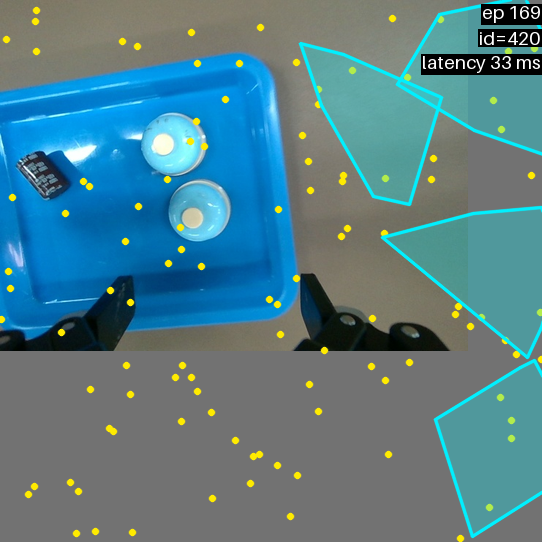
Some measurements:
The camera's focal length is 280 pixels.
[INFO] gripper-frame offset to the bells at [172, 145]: Left: 4.7 centimeters / up: 7.7 centimeters / forward: 11.0 centimeters
